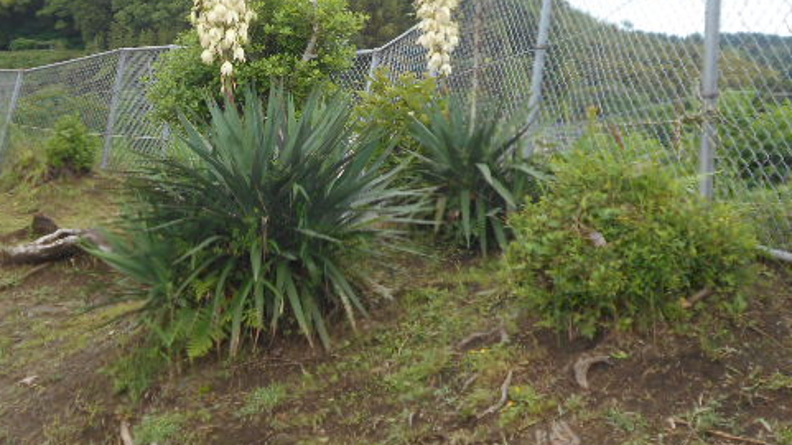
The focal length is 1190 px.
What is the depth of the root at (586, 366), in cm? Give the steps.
Edge pixels: (606, 354), (579, 388)
Physical size ~ 12.4 cm
Size in pixels = sqrt((606 - 579)**2 + (388 - 354)**2) = 43 px
Depth = focal length * physical size / size in pixels = 1190 * 12.4 / 43 = 343.2 cm
